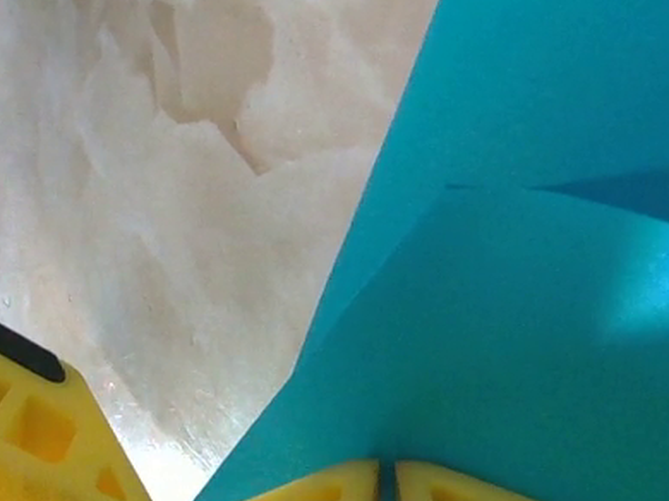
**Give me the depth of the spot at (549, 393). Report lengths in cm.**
7.2 cm

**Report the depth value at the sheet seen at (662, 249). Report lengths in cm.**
6.3 cm

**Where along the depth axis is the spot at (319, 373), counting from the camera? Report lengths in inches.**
3.6 in

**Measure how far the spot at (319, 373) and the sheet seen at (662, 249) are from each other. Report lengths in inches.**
1.9 in

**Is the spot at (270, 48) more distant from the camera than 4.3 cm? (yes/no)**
yes

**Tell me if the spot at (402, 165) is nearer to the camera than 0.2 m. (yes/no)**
yes

